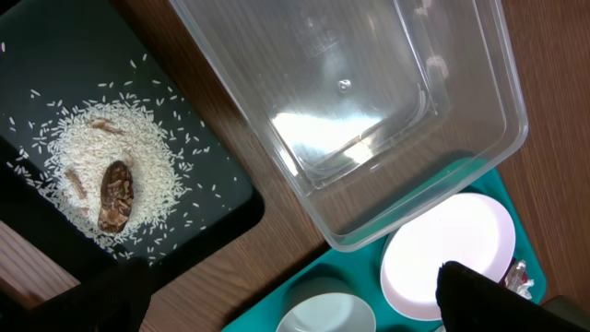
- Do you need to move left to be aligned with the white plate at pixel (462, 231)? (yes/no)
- No
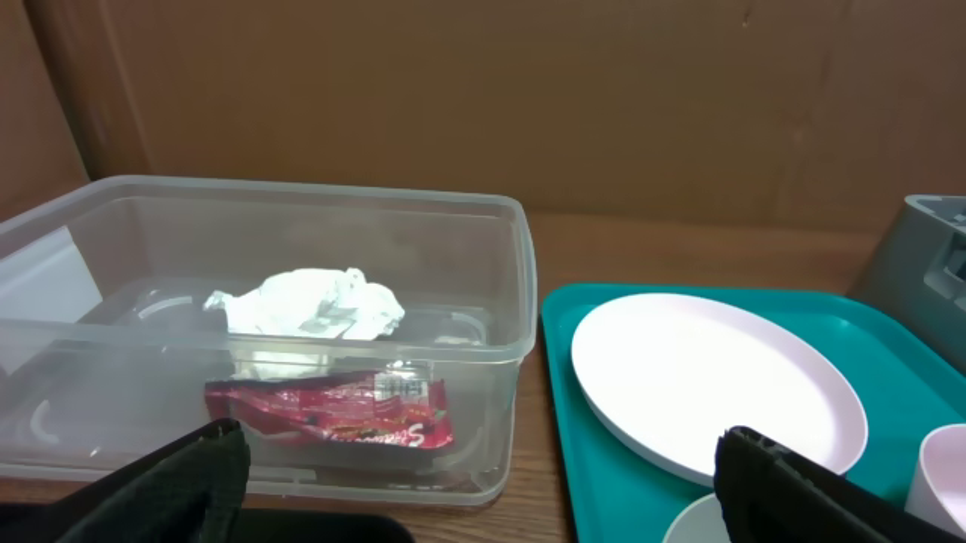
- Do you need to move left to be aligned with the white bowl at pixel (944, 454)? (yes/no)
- No
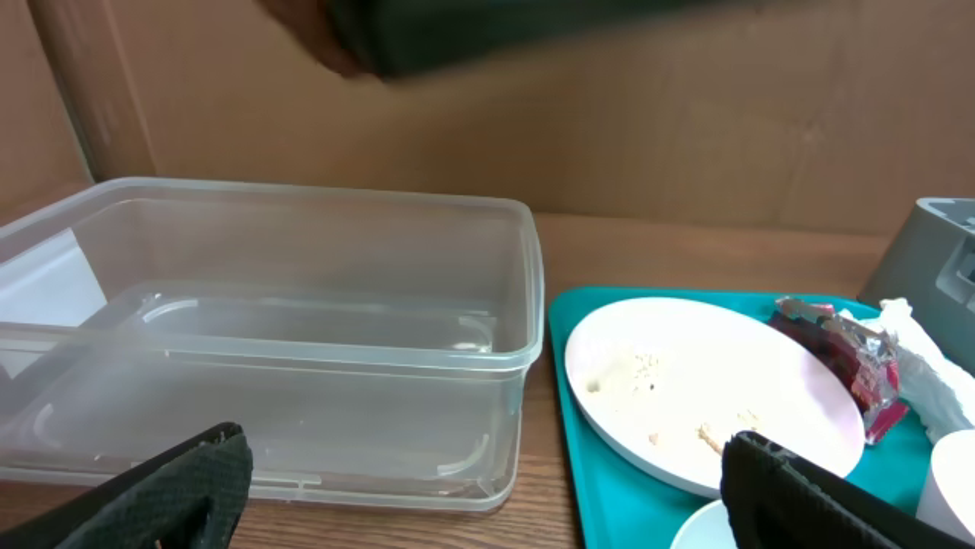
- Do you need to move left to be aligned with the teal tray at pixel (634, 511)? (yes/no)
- No
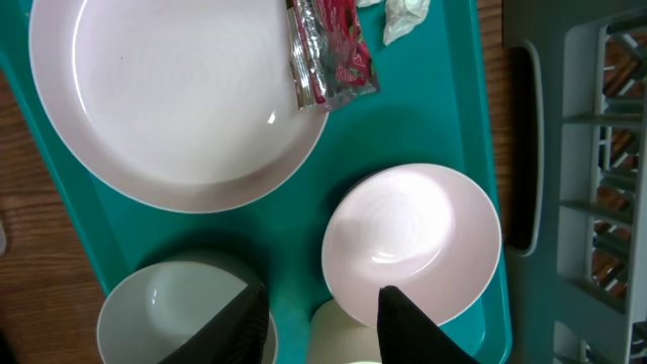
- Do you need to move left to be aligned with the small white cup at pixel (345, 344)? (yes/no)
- No
